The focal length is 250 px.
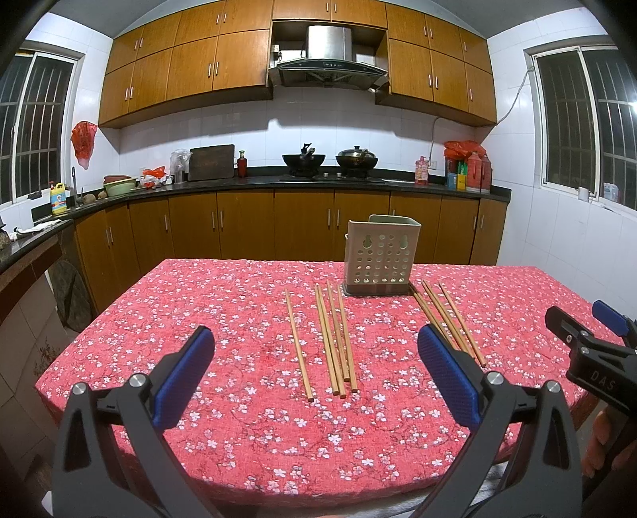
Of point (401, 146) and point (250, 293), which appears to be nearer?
point (250, 293)

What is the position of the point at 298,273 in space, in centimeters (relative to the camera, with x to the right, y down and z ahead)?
(-4.1, 3.0, 53.8)

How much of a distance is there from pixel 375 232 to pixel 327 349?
0.21 metres

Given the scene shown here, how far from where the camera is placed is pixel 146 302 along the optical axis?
0.38m

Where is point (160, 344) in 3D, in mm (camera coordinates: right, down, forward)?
(-229, 123, 289)

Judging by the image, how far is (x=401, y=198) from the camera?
1549 millimetres

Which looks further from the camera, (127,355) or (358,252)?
(358,252)

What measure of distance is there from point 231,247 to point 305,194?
604mm

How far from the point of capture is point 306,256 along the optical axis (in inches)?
64.73

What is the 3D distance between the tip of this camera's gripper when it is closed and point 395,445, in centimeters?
16.9

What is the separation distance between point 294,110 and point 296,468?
2.17 meters

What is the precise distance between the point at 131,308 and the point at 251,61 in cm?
178.2

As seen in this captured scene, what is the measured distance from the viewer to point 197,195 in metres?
1.43

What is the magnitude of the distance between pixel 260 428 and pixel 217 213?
149.4cm

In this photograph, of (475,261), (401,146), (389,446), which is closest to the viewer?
(389,446)

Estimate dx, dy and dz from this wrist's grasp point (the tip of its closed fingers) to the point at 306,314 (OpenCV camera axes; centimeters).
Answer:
(-1.8, 5.4, 26.7)

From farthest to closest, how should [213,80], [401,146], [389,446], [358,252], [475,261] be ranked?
[401,146]
[475,261]
[213,80]
[358,252]
[389,446]

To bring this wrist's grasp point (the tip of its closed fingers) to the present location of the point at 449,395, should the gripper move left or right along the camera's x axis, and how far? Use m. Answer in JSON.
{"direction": "right", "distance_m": 0.052}

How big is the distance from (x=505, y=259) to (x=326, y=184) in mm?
1675

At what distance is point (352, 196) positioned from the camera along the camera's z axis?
59.89 inches

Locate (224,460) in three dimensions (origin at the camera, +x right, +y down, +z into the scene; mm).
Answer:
(-85, 182, 155)

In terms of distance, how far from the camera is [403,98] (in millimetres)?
1538

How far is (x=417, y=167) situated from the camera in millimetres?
1932

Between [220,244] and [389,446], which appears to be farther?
[220,244]

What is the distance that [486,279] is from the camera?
1.750 feet

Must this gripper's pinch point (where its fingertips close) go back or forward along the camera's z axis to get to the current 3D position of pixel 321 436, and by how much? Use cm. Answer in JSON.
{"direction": "forward", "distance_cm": 6.2}

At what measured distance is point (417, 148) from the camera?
1.95 meters
